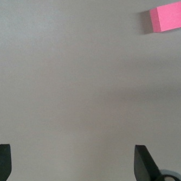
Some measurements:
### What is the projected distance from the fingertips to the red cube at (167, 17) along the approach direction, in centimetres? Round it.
35 centimetres

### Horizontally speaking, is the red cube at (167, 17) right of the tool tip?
Yes

